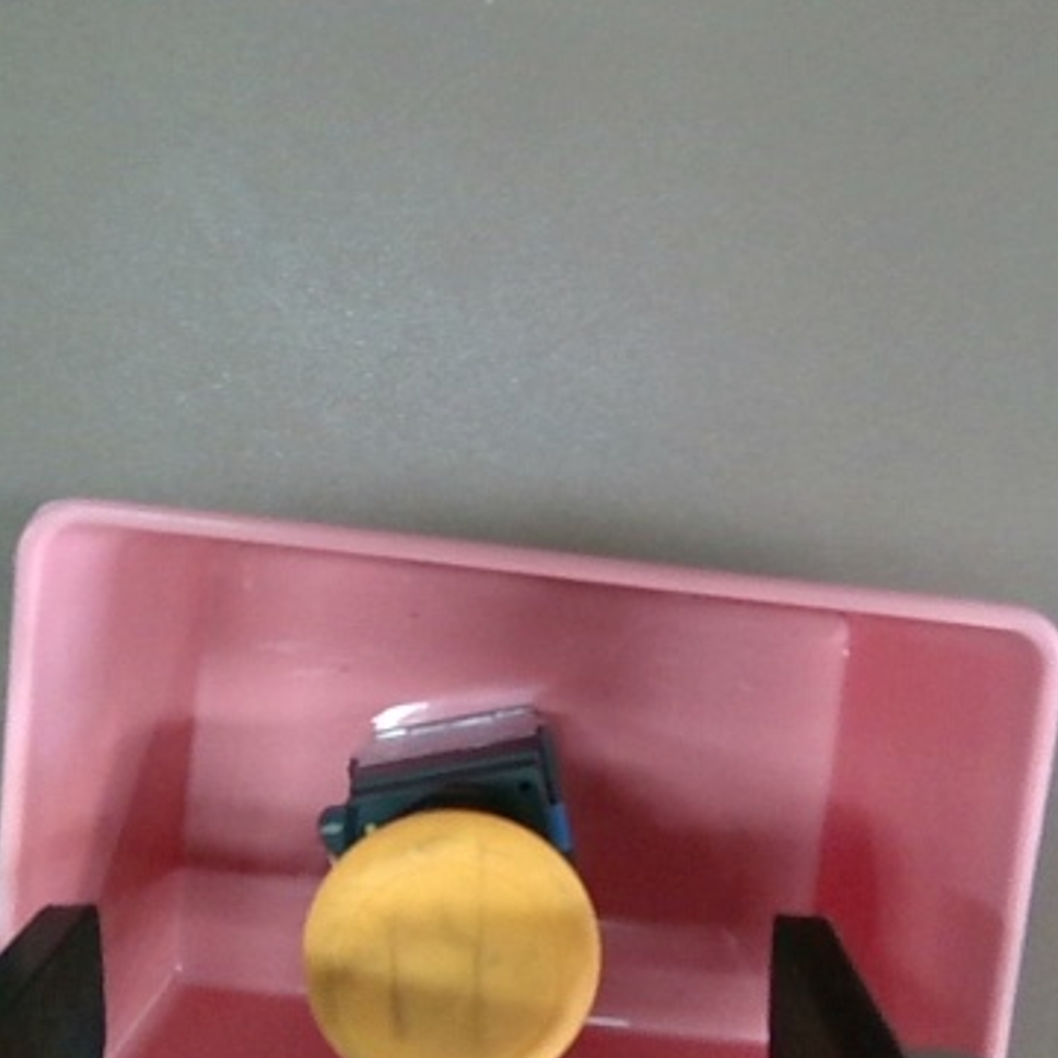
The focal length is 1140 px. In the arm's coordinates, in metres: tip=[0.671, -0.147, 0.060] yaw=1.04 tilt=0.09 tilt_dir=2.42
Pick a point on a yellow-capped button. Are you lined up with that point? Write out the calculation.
Yellow-capped button: at (451, 950)
Where the gripper would land: (446, 941)
Offset right in the image ≈ 0.001 m
Offset up in the image ≈ 0.005 m
Image right, in the arm's axes = (cos(yaw), sin(yaw)) = (cos(1.04), sin(1.04)) = (0.506, 0.862)
Image up, in the arm's axes = (-sin(yaw), cos(yaw)) = (-0.862, 0.506)
Move = offset right × image right + offset up × image up = 0.001 × (0.506, 0.862) + 0.005 × (-0.862, 0.506) = (-0.004, 0.003) m
Goal = tip + move = (0.671, -0.147) + (-0.004, 0.003) = (0.667, -0.144) m
Length of the move = √((-0.004)² + 0.003²) = 0.005 m
Lined up (within 0.02 m)? 0.005 < 0.02, so yes
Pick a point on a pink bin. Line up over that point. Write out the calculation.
Pink bin: at (92, 671)
Where the gripper would land: (446, 941)
Offset right in the image ≈ -0.053 m
Offset up in the image ≈ 0.039 m
Image right, in the arm's axes = (cos(yaw), sin(yaw)) = (cos(1.04), sin(1.04)) = (0.506, 0.862)
Image up, in the arm's axes = (-sin(yaw), cos(yaw)) = (-0.862, 0.506)
Move = offset right × image right + offset up × image up = -0.053 × (0.506, 0.862) + 0.039 × (-0.862, 0.506) = (-0.060, -0.026) m
Goal = tip + move = (0.671, -0.147) + (-0.060, -0.026) = (0.611, -0.173) m
Length of the move = √((-0.060)² + (-0.026)²) = 0.065 m
Lined up already (within 0.02 m)? 0.065 ≥ 0.02, so no
